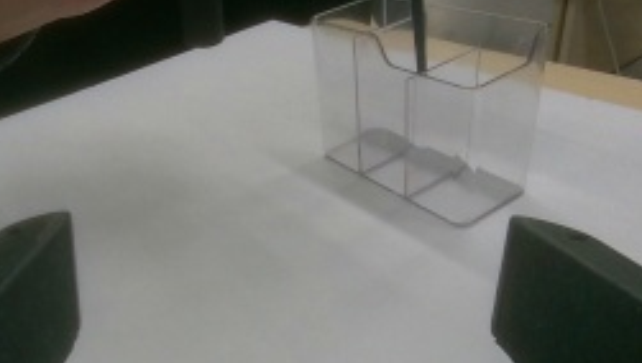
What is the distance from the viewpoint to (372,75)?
0.330 metres

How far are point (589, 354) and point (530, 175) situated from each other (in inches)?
11.79

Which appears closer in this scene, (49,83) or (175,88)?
(175,88)

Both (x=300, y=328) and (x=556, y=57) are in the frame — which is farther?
(x=556, y=57)

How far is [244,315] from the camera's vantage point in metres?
0.278

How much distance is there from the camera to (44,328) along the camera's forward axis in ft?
0.241

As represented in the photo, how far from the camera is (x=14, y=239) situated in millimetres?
75

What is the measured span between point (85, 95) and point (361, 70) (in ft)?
1.094

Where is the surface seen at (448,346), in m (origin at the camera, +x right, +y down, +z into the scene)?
(0.056, 0.074, 0.256)

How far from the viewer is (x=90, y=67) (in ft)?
3.500

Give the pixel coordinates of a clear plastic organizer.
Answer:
[428, 111]

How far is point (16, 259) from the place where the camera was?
0.069 meters

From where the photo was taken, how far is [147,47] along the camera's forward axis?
110.9 cm

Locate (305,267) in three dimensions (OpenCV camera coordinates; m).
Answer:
(-0.009, 0.047, 0.307)

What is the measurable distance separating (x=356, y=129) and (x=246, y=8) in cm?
94.3

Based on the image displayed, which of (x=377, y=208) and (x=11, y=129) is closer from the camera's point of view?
(x=377, y=208)

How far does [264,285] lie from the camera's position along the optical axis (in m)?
0.297

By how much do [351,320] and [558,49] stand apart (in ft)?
5.386
